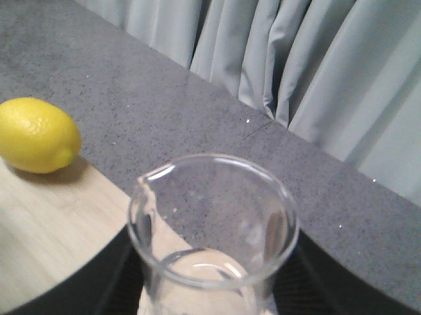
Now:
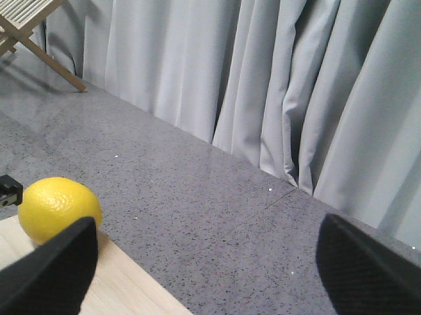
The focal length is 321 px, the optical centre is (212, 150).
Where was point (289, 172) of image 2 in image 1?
[267, 105]
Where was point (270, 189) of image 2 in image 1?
[248, 120]
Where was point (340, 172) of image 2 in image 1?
[317, 108]
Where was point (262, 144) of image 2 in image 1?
[243, 74]
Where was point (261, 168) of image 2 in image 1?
[239, 99]
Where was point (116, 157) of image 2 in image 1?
[88, 77]
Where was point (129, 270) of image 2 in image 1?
[112, 195]
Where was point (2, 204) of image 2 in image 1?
out of view
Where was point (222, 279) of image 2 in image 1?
[201, 204]
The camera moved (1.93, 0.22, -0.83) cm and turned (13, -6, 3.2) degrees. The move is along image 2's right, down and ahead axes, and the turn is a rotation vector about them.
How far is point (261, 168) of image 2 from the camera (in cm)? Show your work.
Match in image 1: (239, 99)
Lens distortion: small
Corrected for the turn = (239, 99) rotated by (-13, 6, -3.2) degrees = (272, 170)
Shift in x = 272 − 261 = 11 px
Pixels from centre = 272 − 212 = 60 px
Depth = (focal length × move right − pixels from centre × move ahead) ÷ shift = (321 × 1.93 − 60 × (-0.83)) ÷ 11 = (619.53 − (-49.8)) ÷ 11 = 669.33 ÷ 11 = 60.8 cm
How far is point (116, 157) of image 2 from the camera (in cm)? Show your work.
Match in image 1: (88, 77)
Lens distortion: small
Corrected for the turn = (88, 77) rotated by (-13, 6, -3.2) degrees = (126, 158)
Shift in x = 126 − 116 = 10 px
Pixels from centre = 126 − 212 = -86 px
Depth = (focal length × move right − pixels from centre × move ahead) ÷ shift = (321 × 1.93 − (-86) × (-0.83)) ÷ 10 = (619.53 − 71.38) ÷ 10 = 548.15 ÷ 10 = 54.8 cm
